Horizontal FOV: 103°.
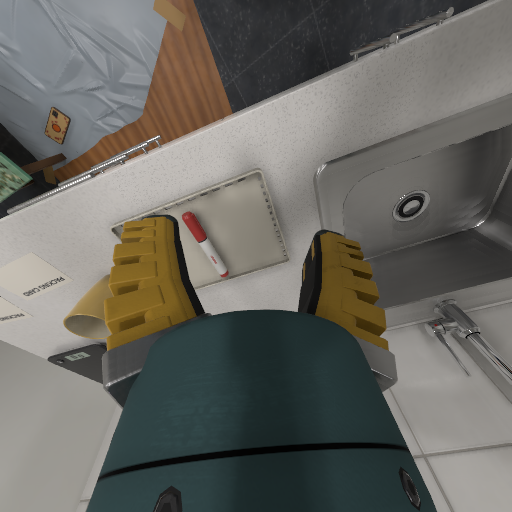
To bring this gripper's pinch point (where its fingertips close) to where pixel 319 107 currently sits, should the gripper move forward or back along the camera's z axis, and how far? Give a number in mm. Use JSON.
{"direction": "forward", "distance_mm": 123}

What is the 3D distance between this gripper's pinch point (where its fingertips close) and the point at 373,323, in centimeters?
7.1

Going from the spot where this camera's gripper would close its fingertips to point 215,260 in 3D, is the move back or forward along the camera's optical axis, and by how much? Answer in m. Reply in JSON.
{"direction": "forward", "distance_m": 0.233}

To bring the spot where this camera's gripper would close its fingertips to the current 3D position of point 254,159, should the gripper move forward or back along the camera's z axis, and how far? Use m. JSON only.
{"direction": "forward", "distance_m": 0.155}

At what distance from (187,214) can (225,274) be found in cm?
13.0

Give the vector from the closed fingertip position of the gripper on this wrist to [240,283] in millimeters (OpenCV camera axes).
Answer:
(-27, 59, 304)

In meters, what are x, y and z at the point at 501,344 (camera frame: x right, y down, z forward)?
(0.582, 0.210, 0.481)

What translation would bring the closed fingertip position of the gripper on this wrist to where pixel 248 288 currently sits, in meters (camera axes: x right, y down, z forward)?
(-0.011, 0.071, 0.315)

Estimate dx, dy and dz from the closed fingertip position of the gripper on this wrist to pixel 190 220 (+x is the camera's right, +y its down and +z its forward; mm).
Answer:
(-92, -51, 182)

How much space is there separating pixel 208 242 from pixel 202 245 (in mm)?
11

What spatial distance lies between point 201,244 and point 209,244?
0.013 meters

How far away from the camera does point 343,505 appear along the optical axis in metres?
0.025

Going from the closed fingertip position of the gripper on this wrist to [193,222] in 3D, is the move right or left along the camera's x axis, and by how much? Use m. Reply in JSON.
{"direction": "left", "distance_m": 0.089}

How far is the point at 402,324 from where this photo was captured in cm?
56.5

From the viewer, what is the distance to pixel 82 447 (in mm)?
639

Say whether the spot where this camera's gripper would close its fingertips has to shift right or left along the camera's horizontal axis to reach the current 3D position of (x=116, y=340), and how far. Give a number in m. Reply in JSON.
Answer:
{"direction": "left", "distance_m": 0.032}

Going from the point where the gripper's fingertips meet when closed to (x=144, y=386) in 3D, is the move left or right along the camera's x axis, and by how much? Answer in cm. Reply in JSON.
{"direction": "left", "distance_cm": 1.8}

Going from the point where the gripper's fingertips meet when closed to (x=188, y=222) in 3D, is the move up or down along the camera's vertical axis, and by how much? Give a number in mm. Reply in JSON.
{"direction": "up", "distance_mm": 48}

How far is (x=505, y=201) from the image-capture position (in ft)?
1.685

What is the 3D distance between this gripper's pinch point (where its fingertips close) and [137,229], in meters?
0.057
